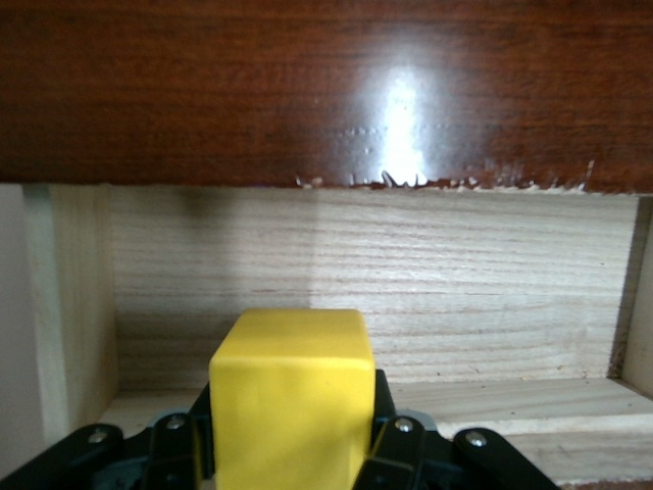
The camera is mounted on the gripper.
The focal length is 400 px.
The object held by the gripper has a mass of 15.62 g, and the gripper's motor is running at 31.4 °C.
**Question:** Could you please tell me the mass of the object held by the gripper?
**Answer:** 15.62 g

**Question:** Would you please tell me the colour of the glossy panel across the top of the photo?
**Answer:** The glossy panel is a dark reddish brown.

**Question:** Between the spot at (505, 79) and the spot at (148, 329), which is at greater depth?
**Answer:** The spot at (148, 329)

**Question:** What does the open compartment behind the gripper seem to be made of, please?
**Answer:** Pale, unpainted wood

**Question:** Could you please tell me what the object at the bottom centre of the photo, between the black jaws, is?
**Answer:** It is a block with slightly rounded edges.

